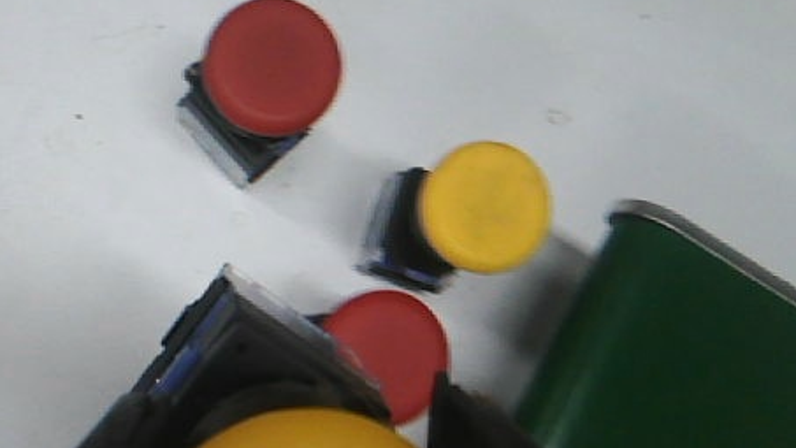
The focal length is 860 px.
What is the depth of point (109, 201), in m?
0.29
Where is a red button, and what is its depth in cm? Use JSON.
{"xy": [273, 60], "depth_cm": 22.9}
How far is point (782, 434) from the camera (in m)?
0.26
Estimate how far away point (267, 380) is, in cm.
12.8
